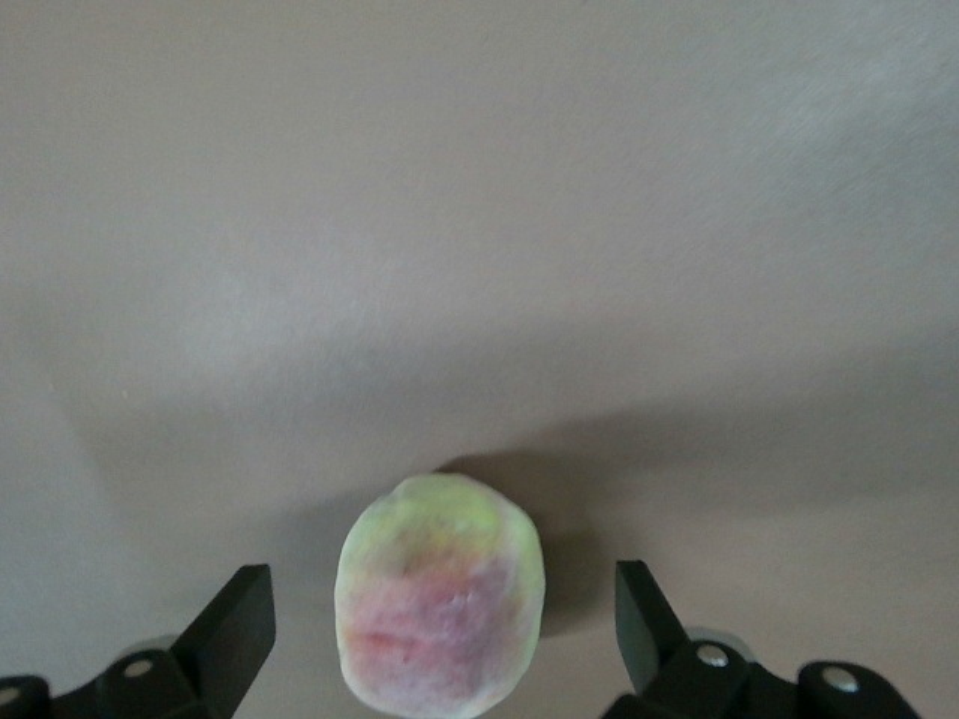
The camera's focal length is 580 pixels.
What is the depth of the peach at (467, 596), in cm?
18.9
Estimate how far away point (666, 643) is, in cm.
11.3
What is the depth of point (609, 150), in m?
0.193
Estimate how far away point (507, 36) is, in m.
0.195
